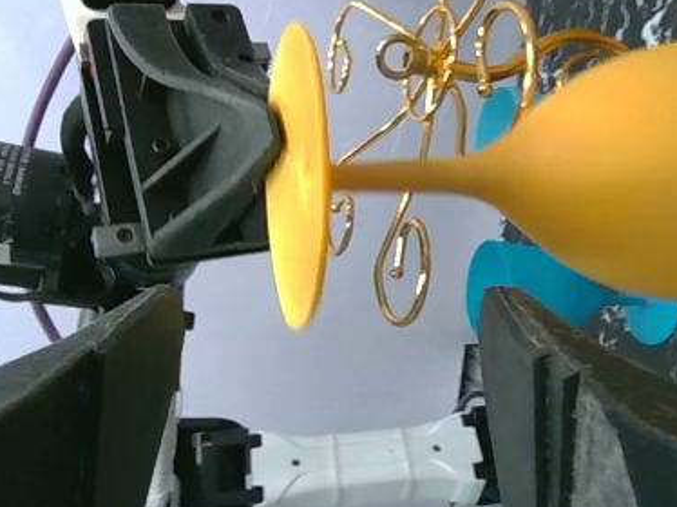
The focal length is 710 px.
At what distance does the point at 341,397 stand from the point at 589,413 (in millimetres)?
865

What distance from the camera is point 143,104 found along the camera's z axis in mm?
262

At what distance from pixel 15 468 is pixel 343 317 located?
84.3 centimetres

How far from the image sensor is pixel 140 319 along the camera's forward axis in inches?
4.70

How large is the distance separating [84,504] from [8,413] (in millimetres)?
22

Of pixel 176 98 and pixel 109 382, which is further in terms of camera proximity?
pixel 176 98

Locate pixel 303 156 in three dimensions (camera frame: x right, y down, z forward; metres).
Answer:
(-0.009, -0.024, 0.178)

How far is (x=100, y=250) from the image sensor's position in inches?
10.08

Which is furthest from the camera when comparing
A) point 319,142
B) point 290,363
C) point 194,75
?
point 290,363

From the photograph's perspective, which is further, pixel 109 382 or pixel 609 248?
pixel 609 248

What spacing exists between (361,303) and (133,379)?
0.81 meters

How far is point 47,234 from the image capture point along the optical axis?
336 millimetres

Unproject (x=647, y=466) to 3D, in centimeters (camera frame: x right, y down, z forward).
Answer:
(2.9, 2.0, 6.6)

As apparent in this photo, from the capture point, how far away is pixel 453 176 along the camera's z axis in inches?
7.12

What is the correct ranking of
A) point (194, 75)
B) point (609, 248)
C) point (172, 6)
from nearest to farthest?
point (609, 248), point (194, 75), point (172, 6)

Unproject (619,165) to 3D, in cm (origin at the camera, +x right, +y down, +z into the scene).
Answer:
(7.0, -2.2, 17.4)

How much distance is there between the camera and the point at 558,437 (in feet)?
0.31

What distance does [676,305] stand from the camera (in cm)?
59.2

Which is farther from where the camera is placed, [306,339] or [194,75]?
[306,339]

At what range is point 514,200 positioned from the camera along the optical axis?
0.613 ft

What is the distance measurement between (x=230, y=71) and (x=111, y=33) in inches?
2.32

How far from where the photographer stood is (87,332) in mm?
114

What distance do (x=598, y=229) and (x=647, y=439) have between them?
0.12 m
